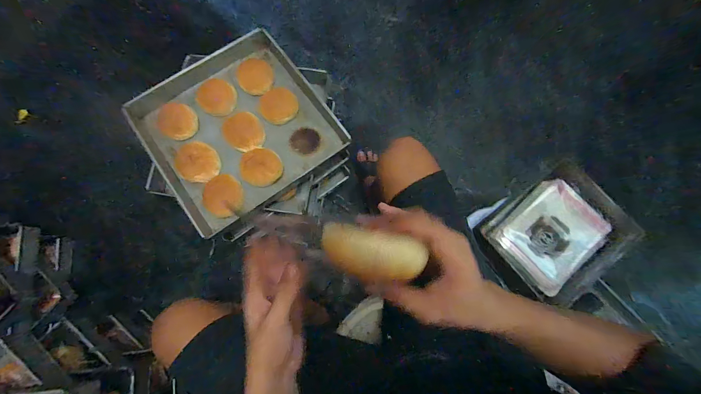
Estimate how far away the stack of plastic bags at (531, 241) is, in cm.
64.2
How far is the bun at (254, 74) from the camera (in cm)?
80.4
